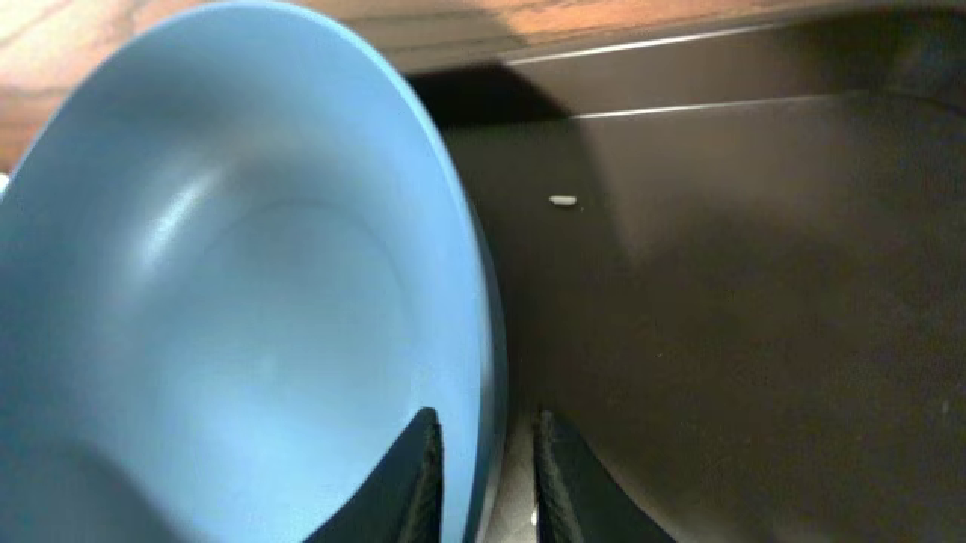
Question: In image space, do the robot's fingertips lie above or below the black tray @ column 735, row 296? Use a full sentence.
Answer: The robot's fingertips appear below the black tray @ column 735, row 296 in the image.

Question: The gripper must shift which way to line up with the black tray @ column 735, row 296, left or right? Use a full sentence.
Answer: With respect to the fingers, the black tray @ column 735, row 296 is located on the right.

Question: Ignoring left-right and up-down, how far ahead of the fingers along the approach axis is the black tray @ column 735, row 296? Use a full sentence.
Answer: Along the tool axis, the black tray @ column 735, row 296 sits beyond the tool tip by 2.9 cm.

